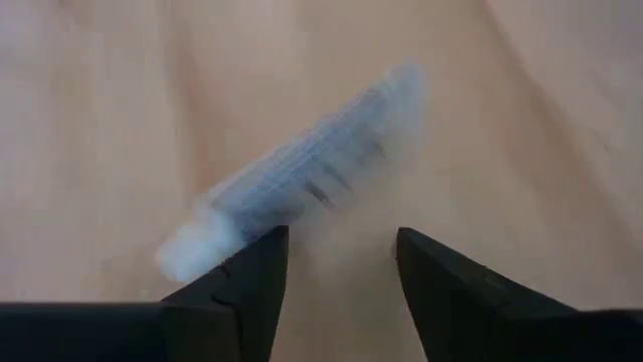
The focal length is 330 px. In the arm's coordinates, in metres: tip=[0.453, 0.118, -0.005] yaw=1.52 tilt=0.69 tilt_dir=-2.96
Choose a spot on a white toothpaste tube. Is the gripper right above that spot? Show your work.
White toothpaste tube: at (301, 176)
Going straight down, the gripper lands at: (350, 239)
Error right in the picture ~ -0.018 m
Error up in the picture ~ 0.023 m
Picture right, in the arm's axes = (cos(yaw), sin(yaw)) = (cos(1.52), sin(1.52)) = (0.051, 0.999)
Picture up, in the arm's axes = (-sin(yaw), cos(yaw)) = (-0.999, 0.051)
Move = error right * picture right + error up * picture up = -0.018 * (0.051, 0.999) + 0.023 * (-0.999, 0.051) = (-0.024, -0.017) m
New position = tip + move = (0.453, 0.118) + (-0.024, -0.017) = (0.429, 0.101) m
Distance to move = sqrt((-0.024)**2 + (-0.017)**2) = 0.029 m
Lined up (within 0.02 m)? 0.029 >= 0.02, so no
